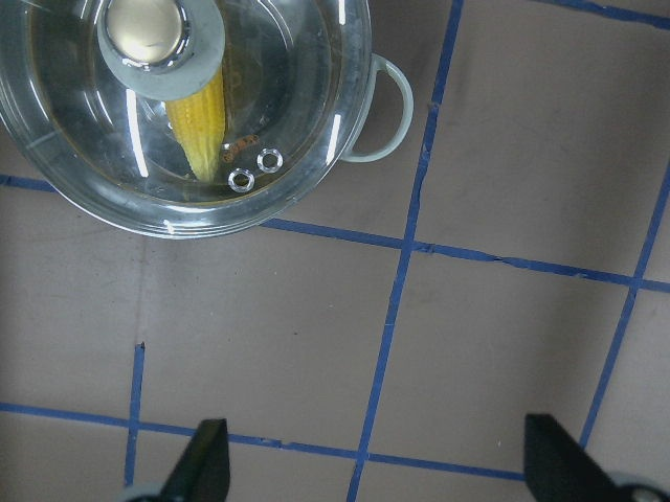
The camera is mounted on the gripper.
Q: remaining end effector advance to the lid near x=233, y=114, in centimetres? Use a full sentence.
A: The lid near x=233, y=114 lies ahead of the gripper tips, along the gripper axis, by 26.6 centimetres.
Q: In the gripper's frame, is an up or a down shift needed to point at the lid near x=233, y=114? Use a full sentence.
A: For pointing at the lid near x=233, y=114, the required vertical shift in the end effector's frame is up.
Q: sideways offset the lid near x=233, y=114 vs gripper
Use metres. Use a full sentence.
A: The left/right displacement of the lid near x=233, y=114 relative to the tool tip is 0.099 metres left.
